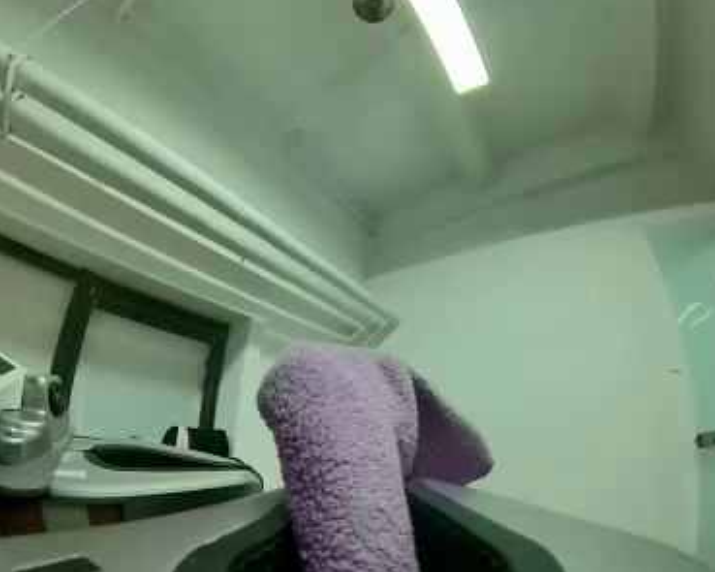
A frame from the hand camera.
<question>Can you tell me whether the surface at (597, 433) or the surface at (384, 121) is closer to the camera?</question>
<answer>surface at (597, 433)</answer>
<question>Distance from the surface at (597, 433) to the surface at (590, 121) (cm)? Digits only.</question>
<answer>257</answer>
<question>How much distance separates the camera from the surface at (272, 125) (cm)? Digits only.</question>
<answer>237</answer>
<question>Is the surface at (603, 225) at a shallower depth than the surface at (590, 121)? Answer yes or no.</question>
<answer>yes</answer>
